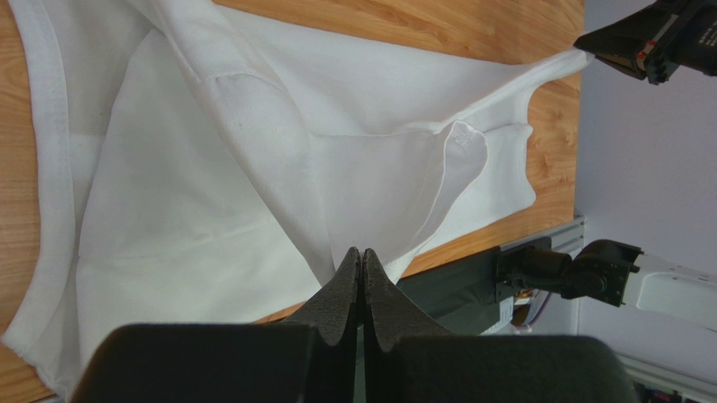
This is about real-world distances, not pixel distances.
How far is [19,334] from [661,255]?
3.037 feet

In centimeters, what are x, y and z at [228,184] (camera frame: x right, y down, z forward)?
(-9.5, -1.4, 25.6)

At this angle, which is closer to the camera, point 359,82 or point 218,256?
point 218,256

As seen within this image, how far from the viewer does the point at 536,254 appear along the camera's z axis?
1.803ft

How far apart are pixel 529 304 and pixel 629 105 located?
0.442 m

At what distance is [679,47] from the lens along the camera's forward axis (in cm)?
37.0

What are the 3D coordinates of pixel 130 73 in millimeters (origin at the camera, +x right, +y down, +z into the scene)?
(-136, -77, 211)

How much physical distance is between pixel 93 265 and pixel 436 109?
338 mm

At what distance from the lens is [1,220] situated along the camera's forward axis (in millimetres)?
180

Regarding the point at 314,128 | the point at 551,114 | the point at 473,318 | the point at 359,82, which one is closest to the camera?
the point at 314,128

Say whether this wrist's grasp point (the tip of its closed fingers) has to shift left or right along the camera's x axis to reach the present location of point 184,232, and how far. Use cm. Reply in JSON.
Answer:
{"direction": "left", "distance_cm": 11.7}

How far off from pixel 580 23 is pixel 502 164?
395 millimetres

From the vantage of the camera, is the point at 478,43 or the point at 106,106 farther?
the point at 478,43

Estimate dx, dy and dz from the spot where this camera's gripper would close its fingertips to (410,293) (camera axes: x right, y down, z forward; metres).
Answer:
(0.052, 0.077, 0.248)

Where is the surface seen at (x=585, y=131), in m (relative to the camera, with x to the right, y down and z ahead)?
(0.465, -0.154, 0.755)

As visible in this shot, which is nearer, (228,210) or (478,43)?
(228,210)

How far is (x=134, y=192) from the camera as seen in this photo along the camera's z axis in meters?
0.217

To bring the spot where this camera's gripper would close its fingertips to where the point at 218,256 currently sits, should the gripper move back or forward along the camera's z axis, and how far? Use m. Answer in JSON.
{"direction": "forward", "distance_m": 0.106}

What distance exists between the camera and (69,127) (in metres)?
0.194

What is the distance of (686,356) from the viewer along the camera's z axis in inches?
28.40

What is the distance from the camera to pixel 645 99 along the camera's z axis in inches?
26.90

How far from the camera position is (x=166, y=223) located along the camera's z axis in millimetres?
231

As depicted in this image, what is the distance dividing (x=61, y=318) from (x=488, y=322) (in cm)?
48.3

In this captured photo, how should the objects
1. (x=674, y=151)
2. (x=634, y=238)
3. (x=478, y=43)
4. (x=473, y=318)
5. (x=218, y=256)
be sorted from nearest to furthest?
(x=218, y=256)
(x=478, y=43)
(x=473, y=318)
(x=674, y=151)
(x=634, y=238)

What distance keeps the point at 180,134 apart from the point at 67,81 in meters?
0.061

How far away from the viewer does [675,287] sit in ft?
1.389

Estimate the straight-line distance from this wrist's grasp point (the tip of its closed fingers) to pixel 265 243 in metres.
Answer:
0.150
